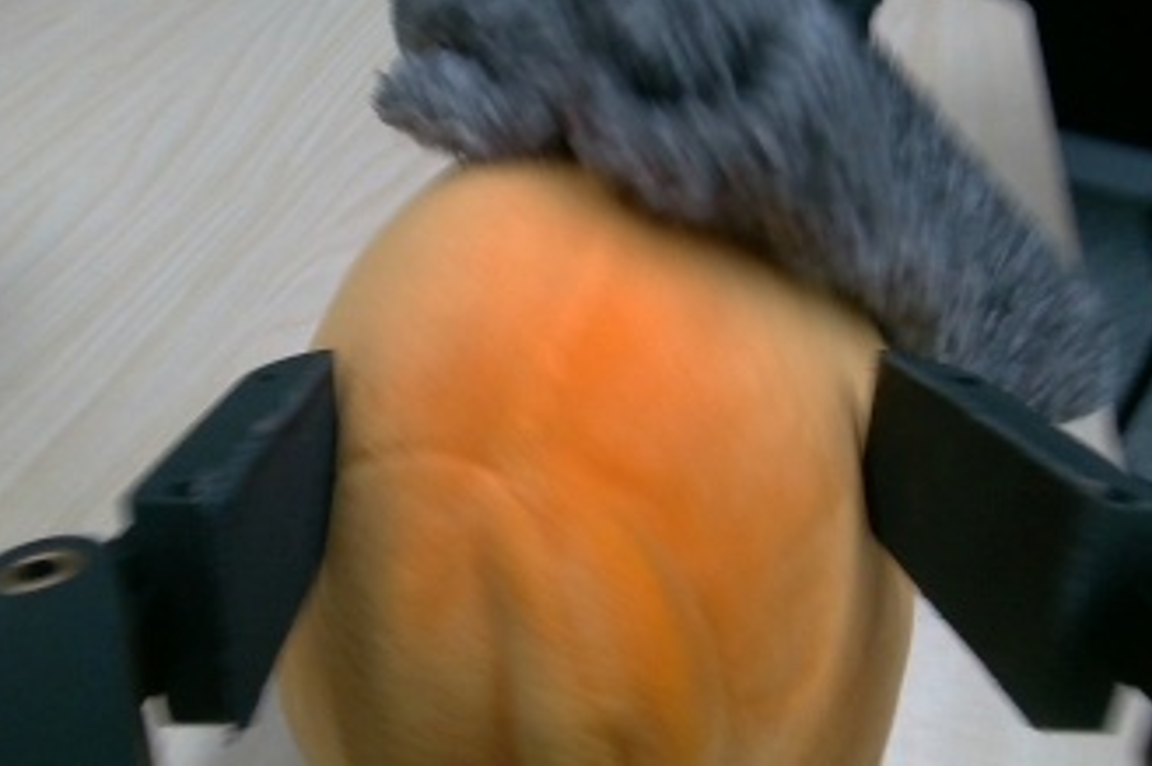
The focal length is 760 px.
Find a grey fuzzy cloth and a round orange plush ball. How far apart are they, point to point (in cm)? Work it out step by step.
Grey fuzzy cloth: pixel (621, 50), depth ≈ 10.3 cm
Round orange plush ball: pixel (611, 596), depth ≈ 7.9 cm
Gap in the image plane ≈ 6.6 cm
Depth gap = 10.3 − 7.9 = 2.4 cm
Straight-line distance = √(gap in the image plane² + depth gap²) = √(6.6² + 2.4²) = 7.0 cm
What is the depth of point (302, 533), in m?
0.082
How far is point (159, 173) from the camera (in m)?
0.306
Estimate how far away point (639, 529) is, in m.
0.081
